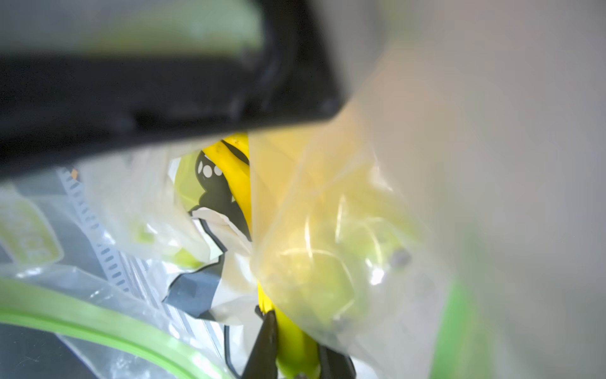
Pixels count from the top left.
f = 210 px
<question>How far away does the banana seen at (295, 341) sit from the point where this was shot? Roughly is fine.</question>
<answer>Approximately 7 cm.</answer>
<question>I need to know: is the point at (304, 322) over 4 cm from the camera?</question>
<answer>Yes.</answer>
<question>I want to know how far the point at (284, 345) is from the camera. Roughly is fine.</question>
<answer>Approximately 7 cm.</answer>
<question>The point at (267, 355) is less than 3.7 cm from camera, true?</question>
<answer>No.</answer>
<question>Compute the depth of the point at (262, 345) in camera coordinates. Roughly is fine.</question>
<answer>Approximately 7 cm.</answer>
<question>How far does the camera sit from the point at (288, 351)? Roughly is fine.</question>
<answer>Approximately 7 cm.</answer>
